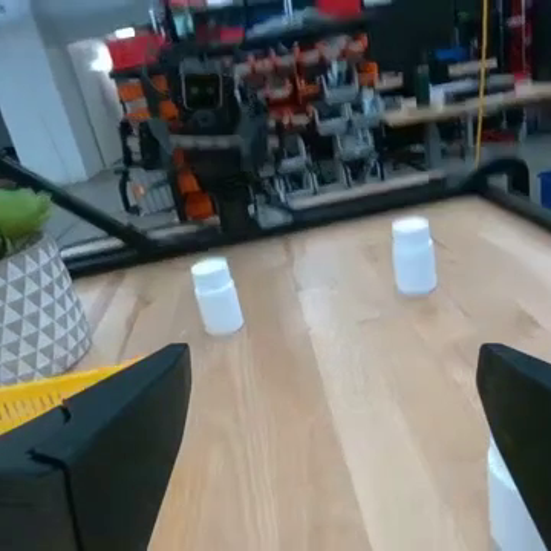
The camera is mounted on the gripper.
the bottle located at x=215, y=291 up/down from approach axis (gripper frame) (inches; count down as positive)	5
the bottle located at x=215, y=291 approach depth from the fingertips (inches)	14
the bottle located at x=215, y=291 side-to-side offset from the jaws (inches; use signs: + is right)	-3
